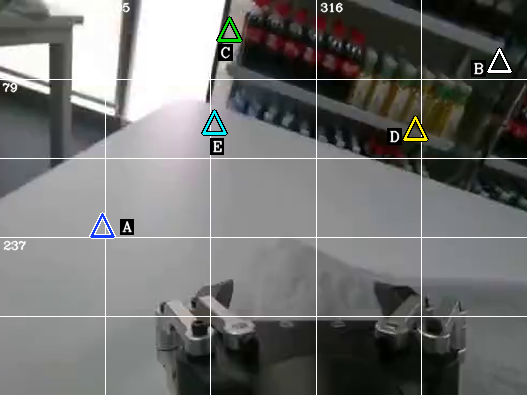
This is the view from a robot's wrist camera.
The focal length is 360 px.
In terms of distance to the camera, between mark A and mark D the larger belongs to mark D.
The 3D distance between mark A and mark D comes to 49 inches.
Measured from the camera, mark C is 47 inches away.
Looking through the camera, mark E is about 21 inches away.
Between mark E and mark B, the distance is 45 inches.
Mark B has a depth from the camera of 46 inches.
